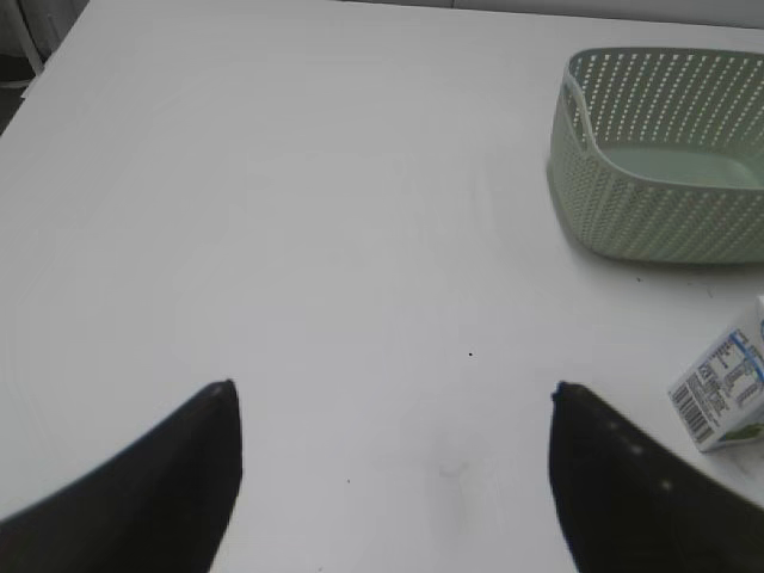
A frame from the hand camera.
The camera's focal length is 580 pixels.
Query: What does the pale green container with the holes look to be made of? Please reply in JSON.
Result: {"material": "plastic"}
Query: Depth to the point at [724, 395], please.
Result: 30.5 centimeters
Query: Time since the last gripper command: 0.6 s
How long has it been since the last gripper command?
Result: 0.6 s
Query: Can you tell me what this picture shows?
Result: A white tabletop with a pale green perforated basket and part of a carton-like package with a barcode on the right, seen between two dark, blurry gripper fingers.
